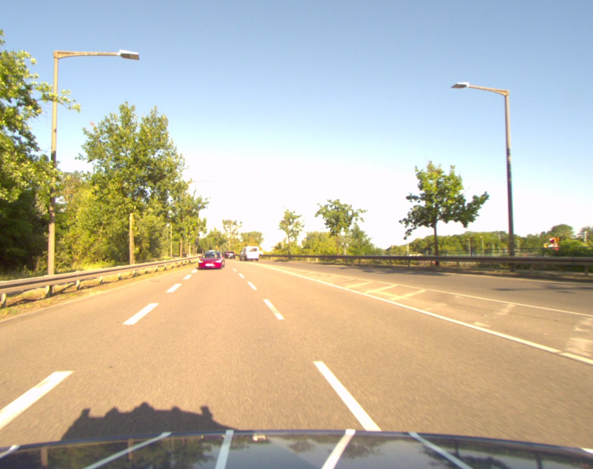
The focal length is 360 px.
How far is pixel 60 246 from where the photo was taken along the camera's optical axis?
21356 millimetres

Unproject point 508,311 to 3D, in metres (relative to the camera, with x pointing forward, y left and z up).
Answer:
(9.50, -4.86, -1.86)

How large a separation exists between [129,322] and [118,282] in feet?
29.9

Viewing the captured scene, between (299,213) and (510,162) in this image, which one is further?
(299,213)

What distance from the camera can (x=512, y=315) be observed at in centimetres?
905

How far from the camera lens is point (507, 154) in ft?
61.4

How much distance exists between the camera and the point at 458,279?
58.5 feet

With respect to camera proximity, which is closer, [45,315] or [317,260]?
[45,315]

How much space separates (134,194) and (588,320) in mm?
18475

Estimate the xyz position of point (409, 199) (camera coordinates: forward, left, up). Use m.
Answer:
(24.42, -6.79, 2.16)

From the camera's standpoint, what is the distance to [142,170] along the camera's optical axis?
57.7ft

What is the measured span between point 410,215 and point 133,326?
20.7 metres

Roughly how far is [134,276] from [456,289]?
1509 centimetres

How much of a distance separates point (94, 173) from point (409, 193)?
62.4 feet

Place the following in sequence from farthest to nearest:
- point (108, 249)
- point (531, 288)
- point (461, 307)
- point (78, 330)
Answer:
point (108, 249) > point (531, 288) > point (461, 307) > point (78, 330)

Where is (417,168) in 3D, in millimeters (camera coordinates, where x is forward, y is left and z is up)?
(23242, -6841, 3874)

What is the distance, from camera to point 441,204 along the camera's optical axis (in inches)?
890

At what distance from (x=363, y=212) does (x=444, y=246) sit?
8976 mm

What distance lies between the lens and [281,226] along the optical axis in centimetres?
4650

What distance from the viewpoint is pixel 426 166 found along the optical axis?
2313 centimetres

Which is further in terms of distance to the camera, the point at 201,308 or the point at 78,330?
the point at 201,308

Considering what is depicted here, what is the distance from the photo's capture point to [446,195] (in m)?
23.1

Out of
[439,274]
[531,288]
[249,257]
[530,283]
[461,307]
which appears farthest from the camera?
[249,257]
